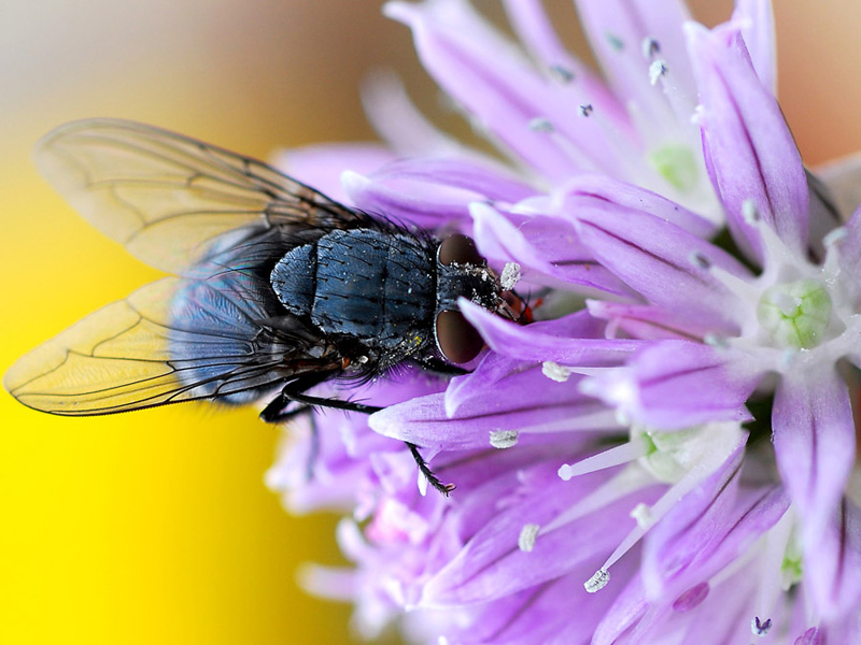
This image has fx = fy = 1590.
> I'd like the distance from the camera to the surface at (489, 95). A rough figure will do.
The surface at (489, 95) sits about 2 in away.
